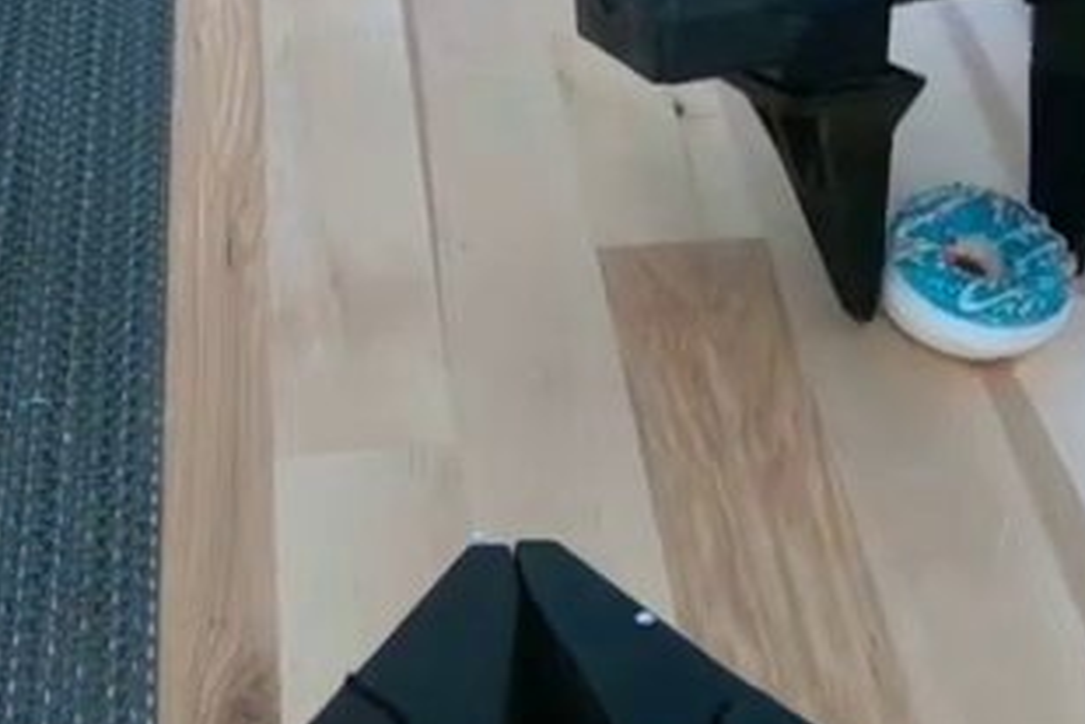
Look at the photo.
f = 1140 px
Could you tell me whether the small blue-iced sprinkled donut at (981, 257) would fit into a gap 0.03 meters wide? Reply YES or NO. NO
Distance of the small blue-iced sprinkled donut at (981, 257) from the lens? I'd estimate 0.282 meters.
